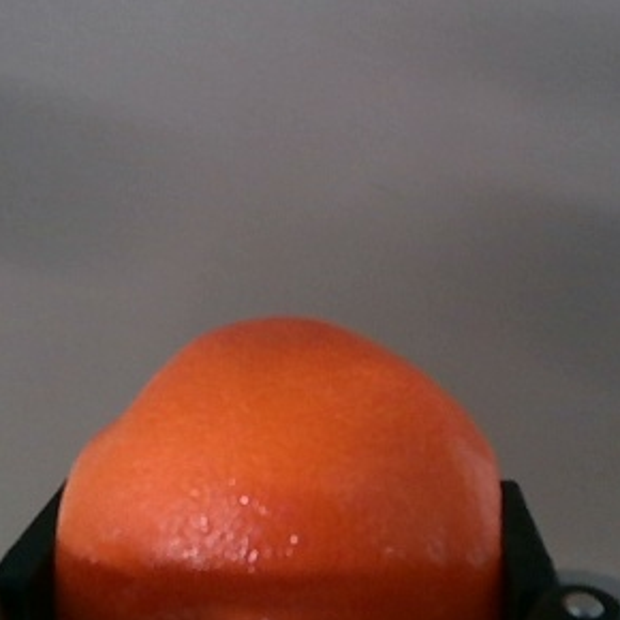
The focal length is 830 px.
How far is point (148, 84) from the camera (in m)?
0.319
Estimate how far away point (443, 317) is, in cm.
35.3
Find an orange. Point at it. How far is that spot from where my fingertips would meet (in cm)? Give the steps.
Where the fingertips would meet: at (292, 540), depth ≈ 16.4 cm
Orange: at (279, 533), depth ≈ 11.1 cm
Forward = object depth − fingertip depth = 11.1 − 16.4 = -5.3 cm
Right of the fingertips ≈ 0.2 cm
Down from the fingertips ≈ -2.1 cm
Straight-line distance = √(forward² + right² + down²) = √((-5.3)² + 0.2² + (-2.1)²) = 5.7 cm
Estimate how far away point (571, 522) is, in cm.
39.1
